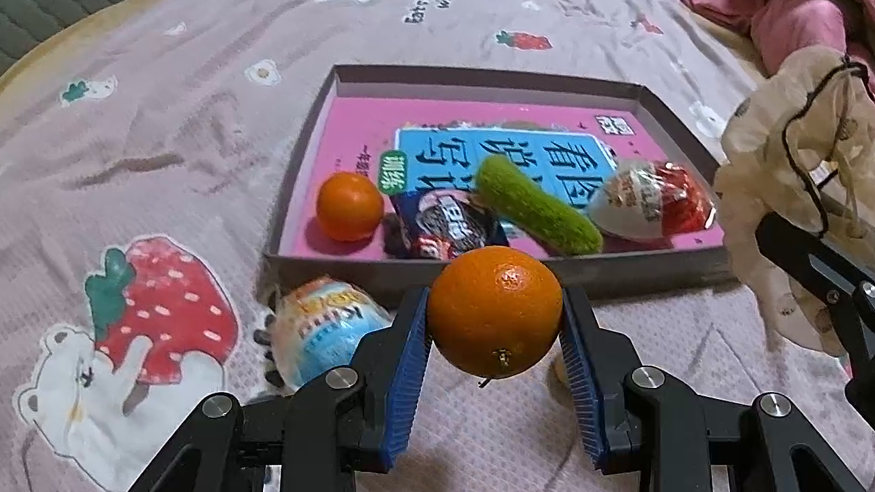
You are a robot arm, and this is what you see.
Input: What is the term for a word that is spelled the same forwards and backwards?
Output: A palindrome
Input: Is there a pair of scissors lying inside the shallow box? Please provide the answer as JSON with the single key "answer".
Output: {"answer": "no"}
Input: Which is the more faraway one, the shallow grey box seen at [414, 274] or the mauve sheet seen at [181, 98]?
Output: the mauve sheet
Input: How wide is the green fuzzy roll seen at [536, 214] from the gripper's point of view (cm)?
Output: 2.2 centimeters
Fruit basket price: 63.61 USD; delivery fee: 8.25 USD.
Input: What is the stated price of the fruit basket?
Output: The stated price of the fruit basket is 63.61 USD.
Input: What depth would a depth sensor at the camera report for the object seen at [653, 199] (cm)?
Output: 23.5 centimeters
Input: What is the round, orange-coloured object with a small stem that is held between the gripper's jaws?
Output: An orange fruit
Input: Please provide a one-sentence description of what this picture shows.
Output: A black gripper with blue pads holds an orange fruit in front of a shallow box containing several items, all on a pale cloth printed with strawberries and a white bear.
Input: Please tell me whether the green fuzzy roll seen at [536, 214] or the object seen at [323, 329] is farther from the camera.
Output: the green fuzzy roll
